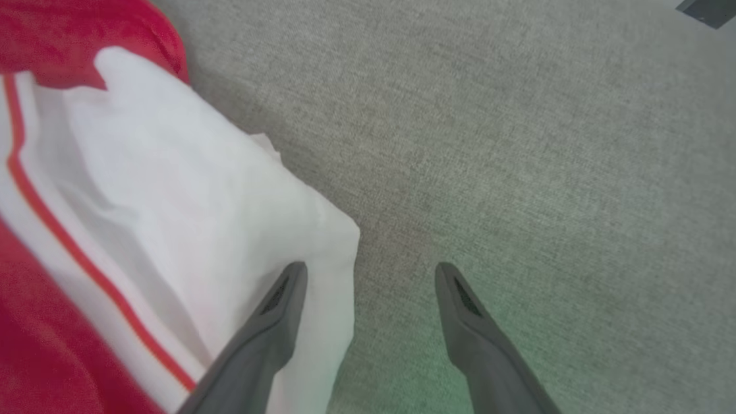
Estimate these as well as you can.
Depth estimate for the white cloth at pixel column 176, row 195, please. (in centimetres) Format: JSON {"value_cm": 10.6}
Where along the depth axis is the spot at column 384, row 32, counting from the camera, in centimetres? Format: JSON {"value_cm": 16.0}
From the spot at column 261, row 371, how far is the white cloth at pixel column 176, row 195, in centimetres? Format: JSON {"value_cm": 6.6}
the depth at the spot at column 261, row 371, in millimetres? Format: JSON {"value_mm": 72}
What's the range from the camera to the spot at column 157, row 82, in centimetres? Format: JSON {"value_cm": 11.4}
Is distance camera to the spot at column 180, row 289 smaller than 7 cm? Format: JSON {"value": false}
